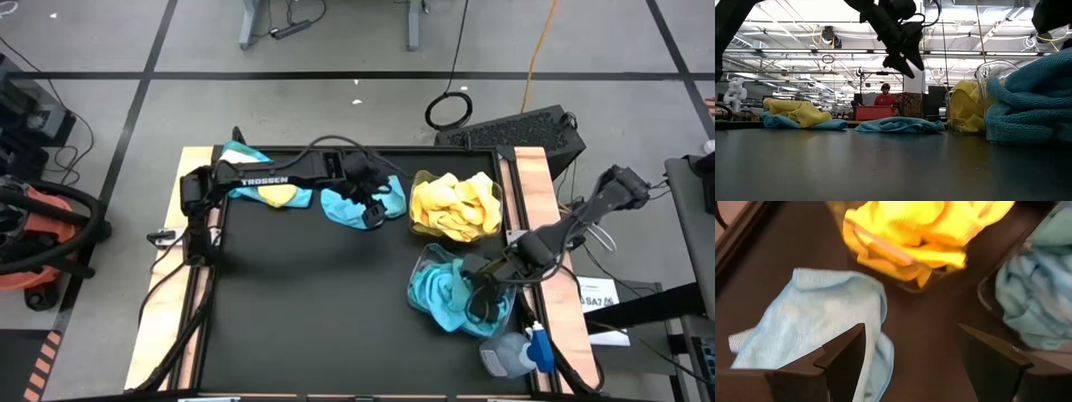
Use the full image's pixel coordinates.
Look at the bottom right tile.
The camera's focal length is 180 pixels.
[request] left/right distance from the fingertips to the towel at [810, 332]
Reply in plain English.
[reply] Just about 12.3 centimetres to the left.
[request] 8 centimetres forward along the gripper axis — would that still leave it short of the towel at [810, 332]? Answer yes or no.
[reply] yes
